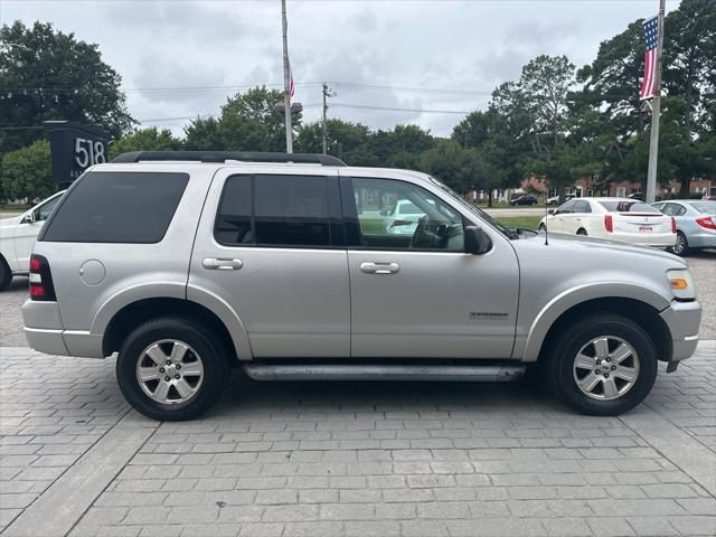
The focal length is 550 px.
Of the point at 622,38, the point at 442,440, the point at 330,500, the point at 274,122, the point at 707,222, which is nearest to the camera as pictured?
the point at 330,500

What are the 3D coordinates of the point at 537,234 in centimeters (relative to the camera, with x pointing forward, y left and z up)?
(487, -160, 30)

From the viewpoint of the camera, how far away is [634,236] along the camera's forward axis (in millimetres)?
12398

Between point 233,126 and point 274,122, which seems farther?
point 274,122

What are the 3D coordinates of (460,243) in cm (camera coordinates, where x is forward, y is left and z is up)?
(419, -78, 19)

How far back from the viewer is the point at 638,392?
4.25m

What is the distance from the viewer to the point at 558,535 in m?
2.81

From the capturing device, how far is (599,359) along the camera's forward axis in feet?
13.8

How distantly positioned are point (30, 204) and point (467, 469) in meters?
63.0

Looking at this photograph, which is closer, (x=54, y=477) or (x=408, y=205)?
(x=54, y=477)

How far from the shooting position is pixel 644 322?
441cm

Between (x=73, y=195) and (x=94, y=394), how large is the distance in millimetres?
1818

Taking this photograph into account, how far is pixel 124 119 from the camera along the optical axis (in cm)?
7094

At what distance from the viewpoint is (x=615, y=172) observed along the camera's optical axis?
41188 millimetres

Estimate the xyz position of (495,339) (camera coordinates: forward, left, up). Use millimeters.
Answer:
(4195, -1053, -546)

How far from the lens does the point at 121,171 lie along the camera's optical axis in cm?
434

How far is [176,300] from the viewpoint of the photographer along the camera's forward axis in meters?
4.25

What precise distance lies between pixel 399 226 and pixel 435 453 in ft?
5.77

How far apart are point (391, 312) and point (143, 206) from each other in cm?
209

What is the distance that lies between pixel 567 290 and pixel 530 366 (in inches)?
34.9

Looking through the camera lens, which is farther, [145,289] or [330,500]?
[145,289]

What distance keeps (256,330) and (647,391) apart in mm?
3070

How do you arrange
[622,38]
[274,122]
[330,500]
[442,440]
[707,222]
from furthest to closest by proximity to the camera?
1. [274,122]
2. [622,38]
3. [707,222]
4. [442,440]
5. [330,500]
